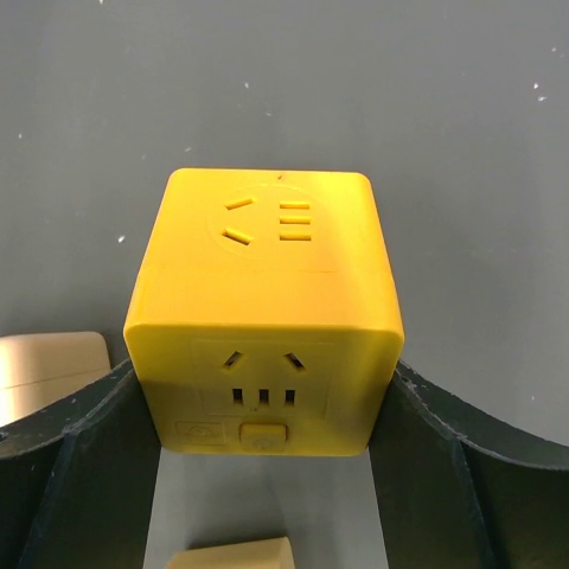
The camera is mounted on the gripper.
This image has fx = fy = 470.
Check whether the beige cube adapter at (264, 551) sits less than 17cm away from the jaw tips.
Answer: yes
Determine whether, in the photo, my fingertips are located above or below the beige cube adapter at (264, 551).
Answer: above
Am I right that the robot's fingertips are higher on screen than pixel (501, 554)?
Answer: yes
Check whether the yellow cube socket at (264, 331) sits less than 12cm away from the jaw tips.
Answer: yes
